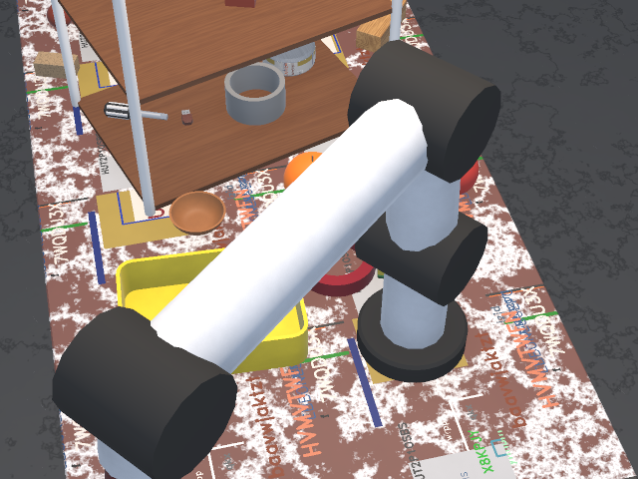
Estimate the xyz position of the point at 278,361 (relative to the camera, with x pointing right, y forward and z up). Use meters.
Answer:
(-0.051, 1.436, -0.153)

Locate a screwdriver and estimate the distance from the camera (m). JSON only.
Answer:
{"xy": [124, 113], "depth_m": 1.729}

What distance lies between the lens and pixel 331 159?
1.08 meters

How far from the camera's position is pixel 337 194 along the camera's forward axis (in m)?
1.05

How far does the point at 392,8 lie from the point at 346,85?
21.7cm

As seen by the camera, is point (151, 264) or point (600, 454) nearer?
point (600, 454)

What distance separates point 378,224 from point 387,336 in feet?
0.63

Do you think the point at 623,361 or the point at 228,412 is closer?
the point at 228,412

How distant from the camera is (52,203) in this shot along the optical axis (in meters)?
1.64

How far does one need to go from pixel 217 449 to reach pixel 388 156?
0.47 meters

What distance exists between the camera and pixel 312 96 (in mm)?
1783

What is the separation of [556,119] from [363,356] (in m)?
1.68

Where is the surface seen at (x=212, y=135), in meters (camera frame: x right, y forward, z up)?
(-0.160, 1.722, 0.157)

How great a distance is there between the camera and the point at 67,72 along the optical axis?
1.73 m

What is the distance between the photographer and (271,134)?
5.656 feet

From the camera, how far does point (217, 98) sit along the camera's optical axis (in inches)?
70.00

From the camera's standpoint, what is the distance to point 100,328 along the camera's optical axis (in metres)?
0.96

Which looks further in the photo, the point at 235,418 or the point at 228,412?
the point at 235,418

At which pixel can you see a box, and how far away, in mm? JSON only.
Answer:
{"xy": [52, 65], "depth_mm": 1802}
